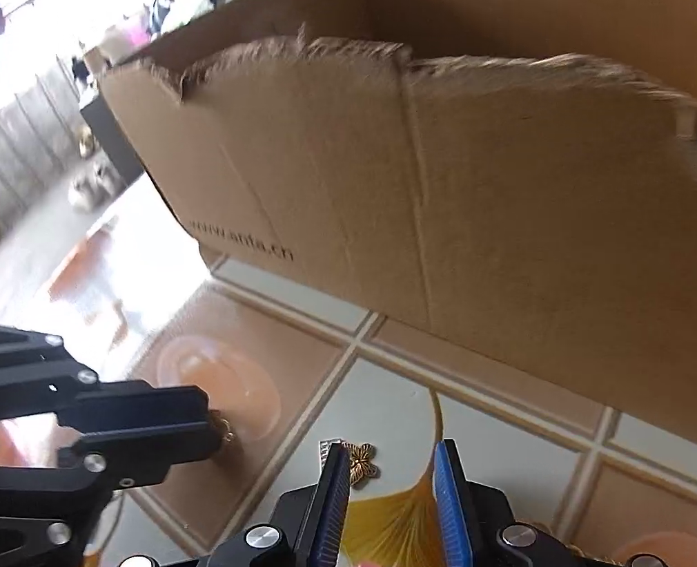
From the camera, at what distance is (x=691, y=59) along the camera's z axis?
0.163 m

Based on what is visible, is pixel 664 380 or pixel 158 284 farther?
pixel 158 284

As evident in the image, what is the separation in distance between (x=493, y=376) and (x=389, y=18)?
0.271 meters

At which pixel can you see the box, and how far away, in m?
(556, 231), 0.085 m

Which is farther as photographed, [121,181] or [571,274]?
[121,181]

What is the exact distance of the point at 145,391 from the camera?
13.9cm

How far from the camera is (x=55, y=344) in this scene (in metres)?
0.142

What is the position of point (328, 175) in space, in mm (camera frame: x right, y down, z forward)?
(-6, -30, 117)

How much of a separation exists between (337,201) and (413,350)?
62mm

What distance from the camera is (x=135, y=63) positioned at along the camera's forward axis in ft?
0.406

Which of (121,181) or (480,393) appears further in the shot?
(121,181)

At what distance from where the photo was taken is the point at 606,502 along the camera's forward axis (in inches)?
3.90

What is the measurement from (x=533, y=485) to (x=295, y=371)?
95 mm

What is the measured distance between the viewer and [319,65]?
0.285 ft

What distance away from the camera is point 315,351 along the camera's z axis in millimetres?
163

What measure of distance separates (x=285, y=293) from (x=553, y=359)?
115 mm

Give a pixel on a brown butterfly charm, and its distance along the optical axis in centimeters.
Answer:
[361, 463], 12.9 centimeters

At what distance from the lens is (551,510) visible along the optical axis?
10.3cm

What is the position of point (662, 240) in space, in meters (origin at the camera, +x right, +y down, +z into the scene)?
(0.061, -0.011, 0.067)
